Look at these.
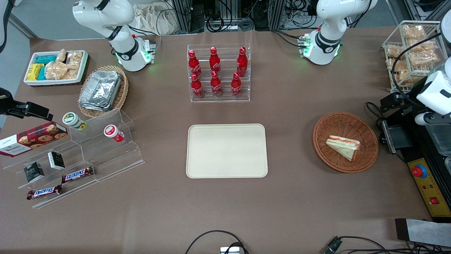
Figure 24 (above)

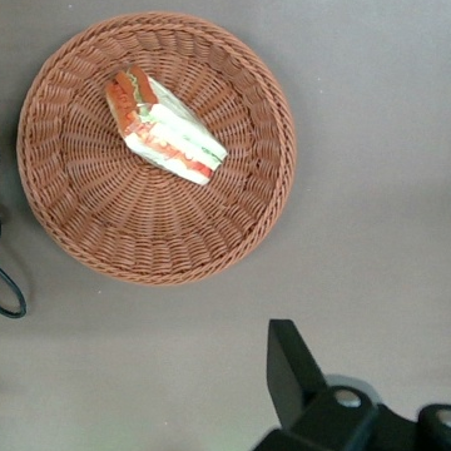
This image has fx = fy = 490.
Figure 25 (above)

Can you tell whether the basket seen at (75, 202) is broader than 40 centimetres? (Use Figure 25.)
No
